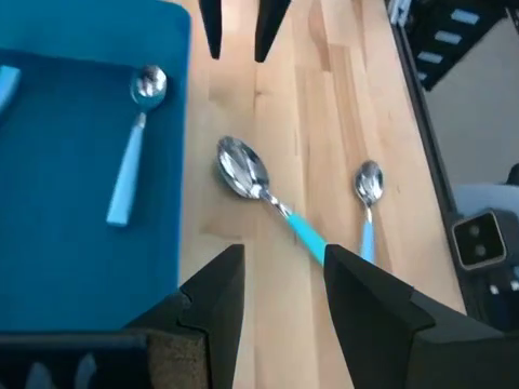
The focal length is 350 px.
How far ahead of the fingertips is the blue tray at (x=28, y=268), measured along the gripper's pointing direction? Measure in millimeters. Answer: 104mm
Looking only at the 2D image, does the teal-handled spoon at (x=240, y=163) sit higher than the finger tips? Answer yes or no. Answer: yes
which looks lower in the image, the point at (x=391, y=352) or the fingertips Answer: the point at (x=391, y=352)
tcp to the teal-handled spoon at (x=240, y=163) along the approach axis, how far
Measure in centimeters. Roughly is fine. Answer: 19cm
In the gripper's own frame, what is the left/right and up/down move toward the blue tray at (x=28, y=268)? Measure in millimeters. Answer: left 161mm, then down 68mm
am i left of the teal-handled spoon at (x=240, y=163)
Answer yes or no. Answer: no
